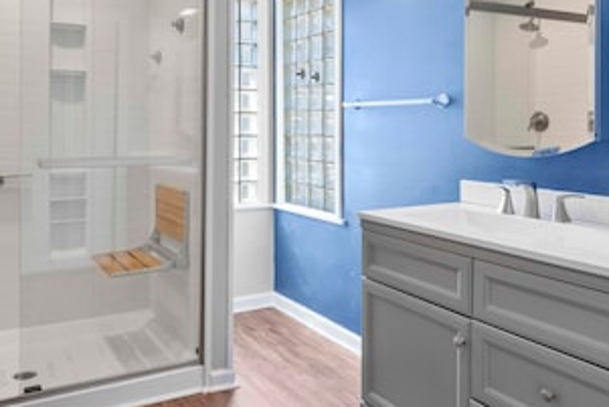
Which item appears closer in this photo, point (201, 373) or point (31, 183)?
point (31, 183)

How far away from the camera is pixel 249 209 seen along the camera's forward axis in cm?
399

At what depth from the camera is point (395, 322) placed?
2.20 meters

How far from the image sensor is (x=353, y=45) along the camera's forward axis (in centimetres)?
328

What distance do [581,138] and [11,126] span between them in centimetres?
267

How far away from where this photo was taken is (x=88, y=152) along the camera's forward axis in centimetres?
245

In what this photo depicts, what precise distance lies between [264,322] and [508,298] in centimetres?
223

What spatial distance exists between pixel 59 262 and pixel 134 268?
34 centimetres

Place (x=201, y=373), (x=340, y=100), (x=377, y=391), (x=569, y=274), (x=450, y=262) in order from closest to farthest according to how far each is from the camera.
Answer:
(x=569, y=274)
(x=450, y=262)
(x=377, y=391)
(x=201, y=373)
(x=340, y=100)

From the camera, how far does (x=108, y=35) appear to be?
243 cm

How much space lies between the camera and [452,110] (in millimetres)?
2686

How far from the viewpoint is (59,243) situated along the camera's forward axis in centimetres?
245

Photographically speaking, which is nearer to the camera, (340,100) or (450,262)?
(450,262)

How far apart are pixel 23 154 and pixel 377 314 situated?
1552 millimetres

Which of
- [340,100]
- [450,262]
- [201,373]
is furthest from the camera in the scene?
[340,100]

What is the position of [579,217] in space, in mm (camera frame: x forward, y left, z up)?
(2184, -940, -36)

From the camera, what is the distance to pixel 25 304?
242 cm

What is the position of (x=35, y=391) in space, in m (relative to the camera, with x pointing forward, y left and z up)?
(2.43, 1.13, -0.77)

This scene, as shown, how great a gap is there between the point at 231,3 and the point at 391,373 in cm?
172

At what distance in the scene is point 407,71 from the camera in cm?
292

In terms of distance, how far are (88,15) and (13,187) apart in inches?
47.6

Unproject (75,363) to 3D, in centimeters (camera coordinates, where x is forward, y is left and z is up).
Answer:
(254, 100, -68)

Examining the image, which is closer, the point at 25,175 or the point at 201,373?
the point at 25,175
